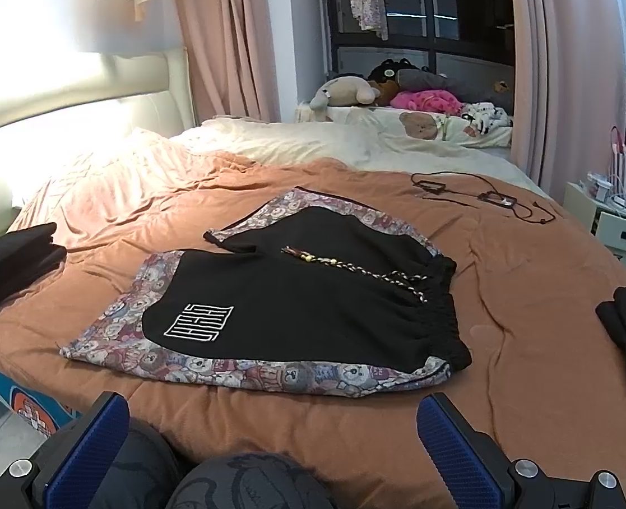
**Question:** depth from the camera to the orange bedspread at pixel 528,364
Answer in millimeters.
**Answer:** 281 millimetres.

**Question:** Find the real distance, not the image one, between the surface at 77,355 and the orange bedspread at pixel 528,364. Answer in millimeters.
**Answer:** 446 millimetres.

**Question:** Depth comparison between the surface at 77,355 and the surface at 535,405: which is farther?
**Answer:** The surface at 77,355.

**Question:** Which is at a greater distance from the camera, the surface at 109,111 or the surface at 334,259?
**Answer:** The surface at 109,111.

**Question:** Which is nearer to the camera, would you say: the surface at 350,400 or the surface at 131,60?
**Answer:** The surface at 350,400.

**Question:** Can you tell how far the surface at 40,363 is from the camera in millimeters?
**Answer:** 305 millimetres.

